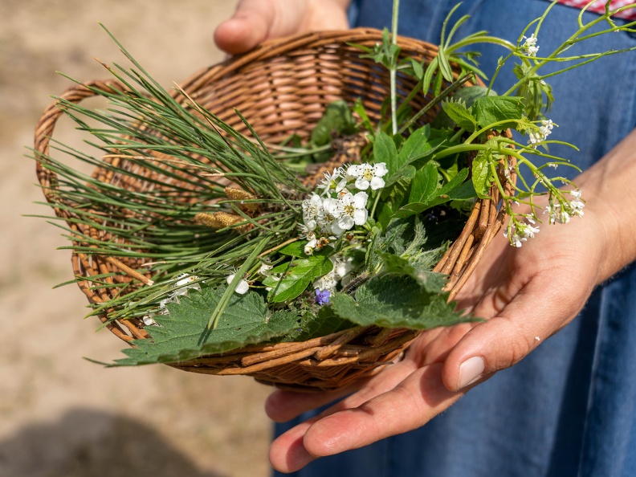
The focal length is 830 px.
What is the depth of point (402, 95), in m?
0.479
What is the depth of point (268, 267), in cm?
38.5
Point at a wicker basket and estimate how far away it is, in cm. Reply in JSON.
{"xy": [279, 112], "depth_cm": 50.4}
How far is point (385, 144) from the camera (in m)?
0.397
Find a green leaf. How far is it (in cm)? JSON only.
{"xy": [195, 334], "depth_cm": 36.1}
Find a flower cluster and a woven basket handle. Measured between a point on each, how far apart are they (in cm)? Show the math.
Flower cluster: pixel (339, 203), depth ≈ 36.8 cm
Woven basket handle: pixel (50, 126), depth ≈ 42.1 cm
Offset across the image ≈ 15.1 cm
Depth offset = 42.1 - 36.8 = 5.3 cm
Straight-line distance = sqrt(offset across the image^2 + depth offset^2) = sqrt(15.1^2 + 5.3^2) = 16.0 cm
